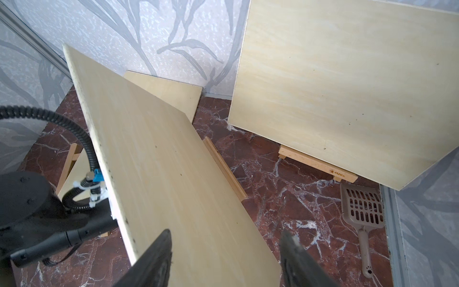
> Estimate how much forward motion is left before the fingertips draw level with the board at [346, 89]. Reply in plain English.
The board at [346, 89]: 0.276 m.
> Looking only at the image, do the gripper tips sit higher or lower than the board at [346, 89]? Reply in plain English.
In the image, the gripper tips appear lower than the board at [346, 89].
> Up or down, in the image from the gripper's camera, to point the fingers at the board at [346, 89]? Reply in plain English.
Up, in the camera frame.
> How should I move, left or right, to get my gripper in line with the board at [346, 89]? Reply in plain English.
Confirmed: right.
